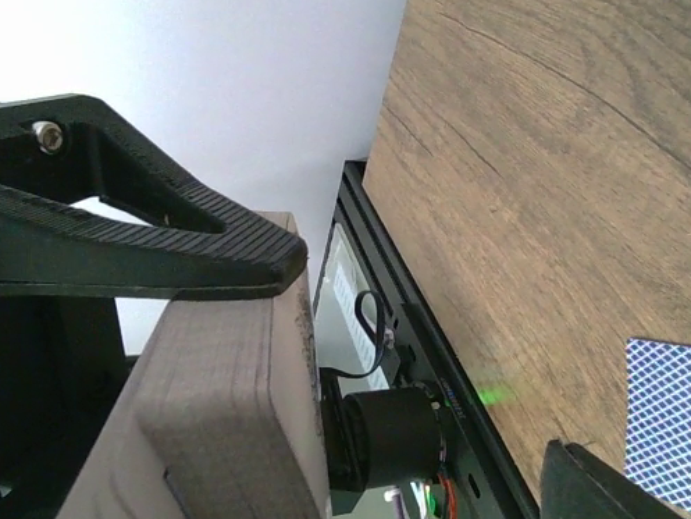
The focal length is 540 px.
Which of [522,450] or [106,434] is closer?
[106,434]

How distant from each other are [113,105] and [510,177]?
36.0 centimetres

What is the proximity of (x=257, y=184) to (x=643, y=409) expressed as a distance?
0.44 meters

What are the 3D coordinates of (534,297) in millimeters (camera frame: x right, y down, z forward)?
(100, 20, 282)

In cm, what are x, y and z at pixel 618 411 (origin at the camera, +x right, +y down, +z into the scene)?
(11.9, 6.6, 22.7)

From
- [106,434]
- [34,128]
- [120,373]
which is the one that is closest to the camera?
[106,434]

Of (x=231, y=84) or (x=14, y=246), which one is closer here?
(x=14, y=246)

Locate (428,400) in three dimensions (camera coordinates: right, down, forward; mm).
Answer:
(55, 93, 353)

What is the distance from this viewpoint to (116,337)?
0.16 m

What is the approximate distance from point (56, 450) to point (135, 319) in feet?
1.70

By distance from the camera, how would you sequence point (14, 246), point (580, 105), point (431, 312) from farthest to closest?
point (431, 312) → point (580, 105) → point (14, 246)

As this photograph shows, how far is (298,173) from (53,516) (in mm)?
473

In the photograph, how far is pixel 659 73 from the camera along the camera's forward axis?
8.22 inches

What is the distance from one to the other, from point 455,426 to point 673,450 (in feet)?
0.51

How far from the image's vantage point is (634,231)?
0.721ft

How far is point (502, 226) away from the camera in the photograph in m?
0.31

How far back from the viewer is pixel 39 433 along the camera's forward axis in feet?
0.47

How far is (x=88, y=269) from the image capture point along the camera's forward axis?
0.09 meters

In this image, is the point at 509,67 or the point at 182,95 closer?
the point at 509,67

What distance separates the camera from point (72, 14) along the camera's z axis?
439 mm

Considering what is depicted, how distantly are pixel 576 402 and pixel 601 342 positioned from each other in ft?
0.11

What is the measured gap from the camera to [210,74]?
49.2 cm

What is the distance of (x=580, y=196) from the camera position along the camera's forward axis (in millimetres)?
250
